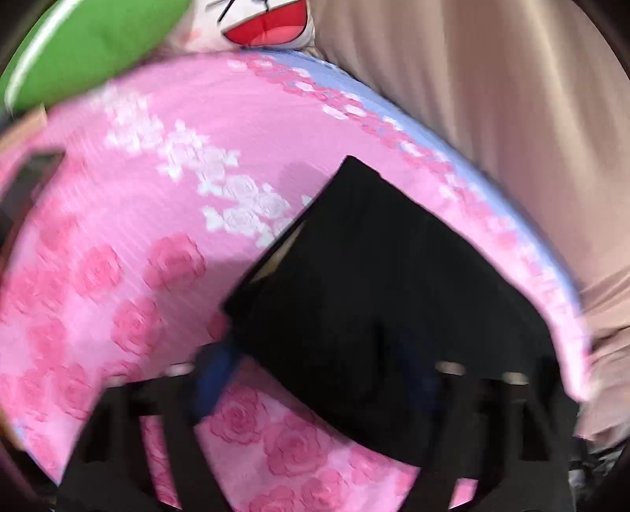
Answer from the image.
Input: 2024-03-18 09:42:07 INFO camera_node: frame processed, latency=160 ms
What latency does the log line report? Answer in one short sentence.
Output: The log line reports a latency of 160 ms.
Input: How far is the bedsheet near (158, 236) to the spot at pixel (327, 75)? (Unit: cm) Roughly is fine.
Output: About 48 cm, straight-line.
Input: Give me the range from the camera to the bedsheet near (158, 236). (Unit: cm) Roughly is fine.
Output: It's about 13 cm away.
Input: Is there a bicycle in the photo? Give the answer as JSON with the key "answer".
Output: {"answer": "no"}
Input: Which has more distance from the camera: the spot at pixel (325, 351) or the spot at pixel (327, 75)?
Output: The more distant is the spot at pixel (327, 75).
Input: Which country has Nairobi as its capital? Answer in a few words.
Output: Kenya, in East Africa
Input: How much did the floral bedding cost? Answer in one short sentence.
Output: I can't tell what the bedding cost from a photo.
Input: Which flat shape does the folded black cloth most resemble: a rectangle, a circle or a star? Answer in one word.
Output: Rectangle
